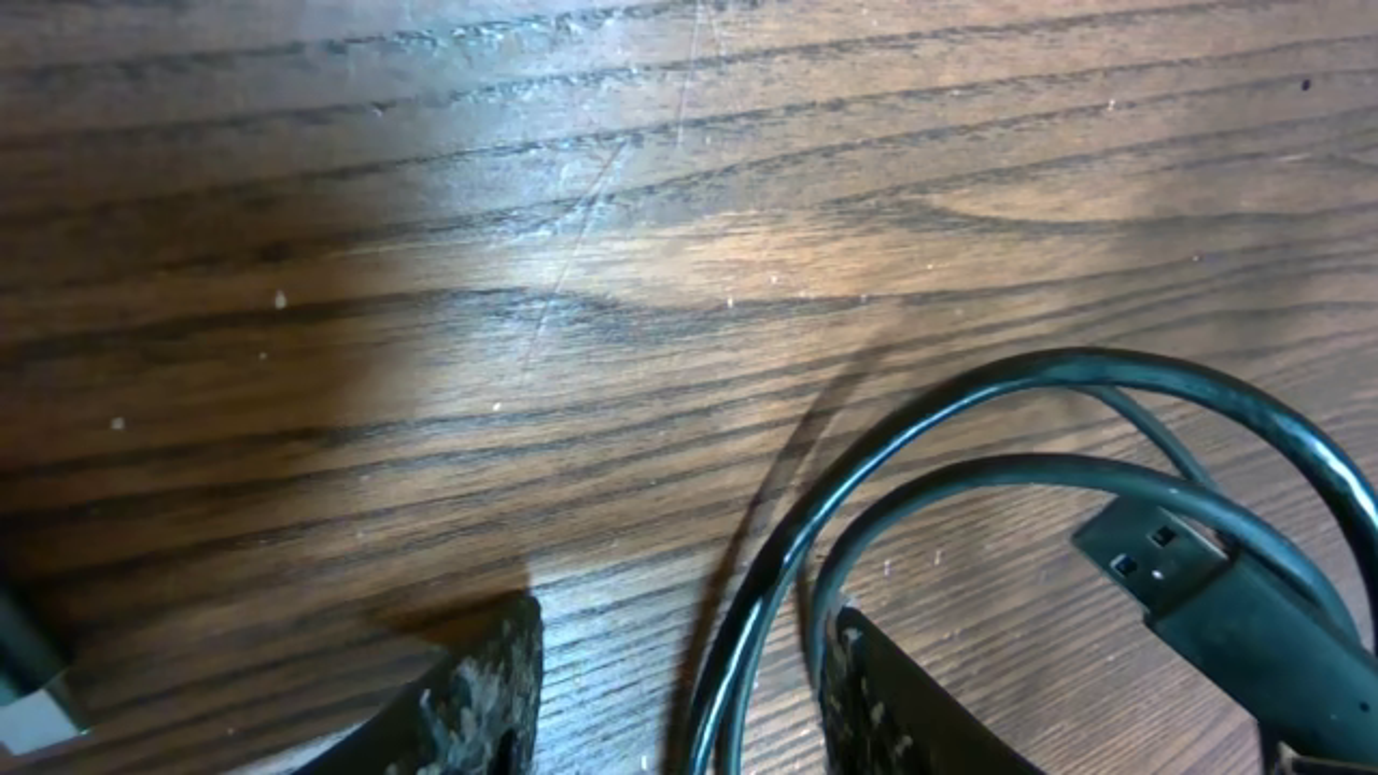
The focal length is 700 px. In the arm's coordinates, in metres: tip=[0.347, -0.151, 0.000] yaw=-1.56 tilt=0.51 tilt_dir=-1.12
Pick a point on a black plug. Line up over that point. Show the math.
Black plug: at (1174, 571)
Spot straight below the gripper: (652, 598)
Gap right in the picture ≈ 0.093 m
Gap up in the picture ≈ -0.006 m, ignoring height (the point only appears above the landing spot because of the viewpoint)
Picture right, in the arm's axes = (cos(yaw), sin(yaw)) = (cos(-1.56), sin(-1.56)) = (0.011, -1.000)
Picture up, in the arm's axes = (-sin(yaw), cos(yaw)) = (1.000, 0.011)
Move = gap right × picture right + gap up × picture up = 0.093 × (0.011, -1.000) + (-0.006) × (1.000, 0.011) = (-0.005, -0.093) m
Goal = tip + move = (0.347, -0.151) + (-0.005, -0.093) = (0.342, -0.244) m
Distance to move = √((-0.005)² + (-0.093)²) = 0.093 m
Lined up already (within 0.02 m)? 0.093 ≥ 0.02, so no
